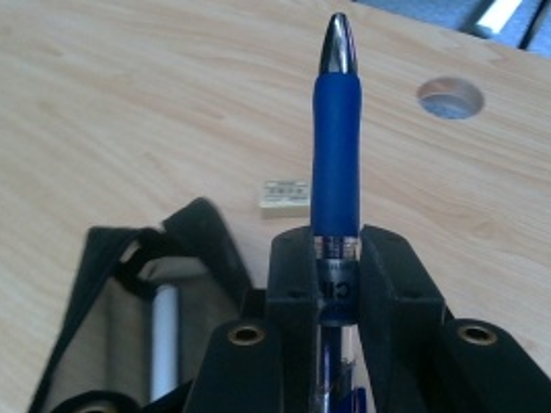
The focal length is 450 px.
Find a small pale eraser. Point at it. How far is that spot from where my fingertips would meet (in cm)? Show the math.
Where the fingertips would meet: pixel (326, 272), depth ≈ 11.2 cm
Small pale eraser: pixel (284, 200), depth ≈ 27.7 cm
Ahead = object depth − fingertip depth = 27.7 − 11.2 = 16.5 cm
Right of the fingertips ≈ -1.3 cm
Down from the fingertips ≈ -3.5 cm
Total distance = √(ahead² + right² + down²) = √(16.5² + (-1.3)² + (-3.5)²) = 16.9 cm
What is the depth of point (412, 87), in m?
0.348
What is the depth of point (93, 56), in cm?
39.1
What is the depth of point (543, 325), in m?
0.238
